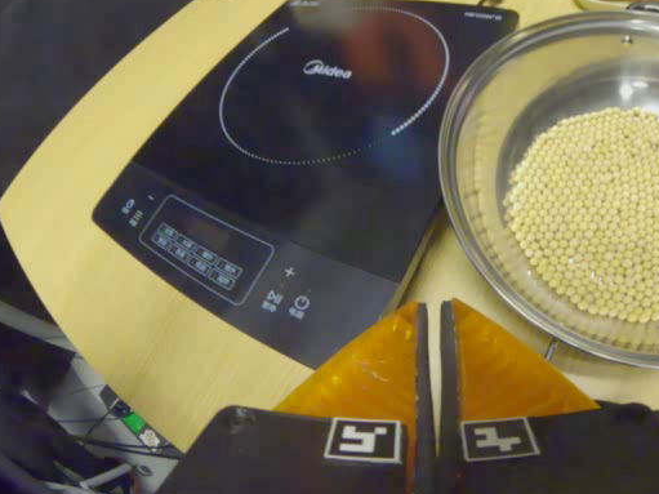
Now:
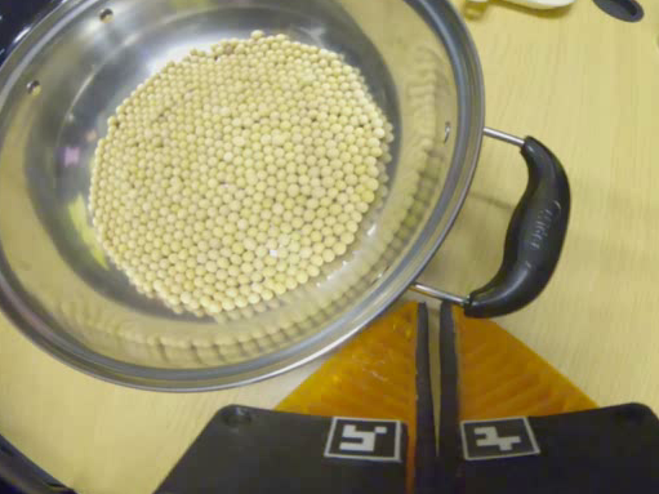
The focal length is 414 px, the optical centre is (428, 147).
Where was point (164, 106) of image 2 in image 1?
out of view
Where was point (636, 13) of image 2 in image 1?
out of view
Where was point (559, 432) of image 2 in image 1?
on the gripper
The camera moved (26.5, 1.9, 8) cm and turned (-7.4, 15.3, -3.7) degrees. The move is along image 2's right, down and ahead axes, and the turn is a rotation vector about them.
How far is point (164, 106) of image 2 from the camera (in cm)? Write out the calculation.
In image 1: out of view, so can't triangulate
Depth ≈ 21.7 cm
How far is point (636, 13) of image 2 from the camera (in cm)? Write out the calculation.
In image 1: out of view, so can't triangulate
Depth ≈ 34.5 cm
